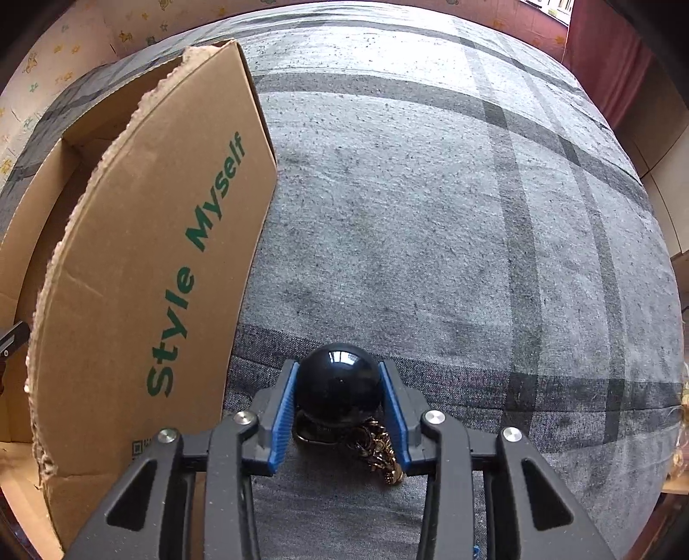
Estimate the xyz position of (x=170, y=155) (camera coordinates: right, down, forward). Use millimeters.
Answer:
(-60, -51, 70)

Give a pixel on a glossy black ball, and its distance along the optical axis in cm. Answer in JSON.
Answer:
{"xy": [339, 381], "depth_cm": 9.9}

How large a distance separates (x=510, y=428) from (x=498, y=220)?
0.155 metres

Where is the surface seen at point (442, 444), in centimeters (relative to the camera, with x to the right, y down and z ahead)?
(2.9, 4.1, 6.3)

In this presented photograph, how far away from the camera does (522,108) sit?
218 millimetres

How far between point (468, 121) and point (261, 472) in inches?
12.28

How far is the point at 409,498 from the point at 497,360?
9.5cm

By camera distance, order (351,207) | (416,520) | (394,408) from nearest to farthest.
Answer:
(394,408)
(416,520)
(351,207)

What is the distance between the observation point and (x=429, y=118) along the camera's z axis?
0.663 ft

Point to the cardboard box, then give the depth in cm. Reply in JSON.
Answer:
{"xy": [142, 276], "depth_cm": 6.9}

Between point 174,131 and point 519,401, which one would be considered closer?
point 174,131

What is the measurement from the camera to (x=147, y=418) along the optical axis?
0.229ft

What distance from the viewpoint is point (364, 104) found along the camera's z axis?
210 millimetres

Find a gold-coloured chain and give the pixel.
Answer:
(379,448)

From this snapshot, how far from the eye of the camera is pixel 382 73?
0.232 meters

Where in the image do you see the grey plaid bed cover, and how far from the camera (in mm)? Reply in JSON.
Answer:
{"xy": [431, 216], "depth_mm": 168}

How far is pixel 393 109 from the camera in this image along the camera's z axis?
0.207m

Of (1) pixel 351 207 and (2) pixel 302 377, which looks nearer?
(2) pixel 302 377

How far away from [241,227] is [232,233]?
1.1 centimetres

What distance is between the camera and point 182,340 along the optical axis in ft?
0.309

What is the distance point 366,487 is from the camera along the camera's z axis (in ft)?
0.394
